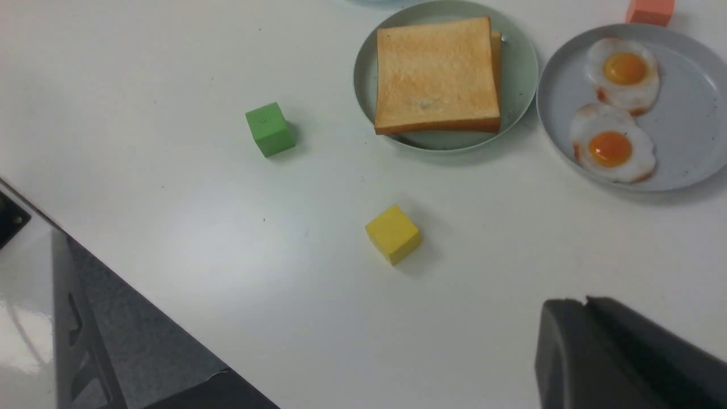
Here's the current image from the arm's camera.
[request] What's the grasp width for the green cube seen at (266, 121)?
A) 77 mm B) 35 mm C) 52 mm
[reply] B
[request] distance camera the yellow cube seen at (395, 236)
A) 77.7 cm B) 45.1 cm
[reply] B
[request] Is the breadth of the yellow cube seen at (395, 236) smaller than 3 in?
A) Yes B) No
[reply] A
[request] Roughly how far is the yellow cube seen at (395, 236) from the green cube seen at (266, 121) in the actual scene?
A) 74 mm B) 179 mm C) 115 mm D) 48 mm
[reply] B
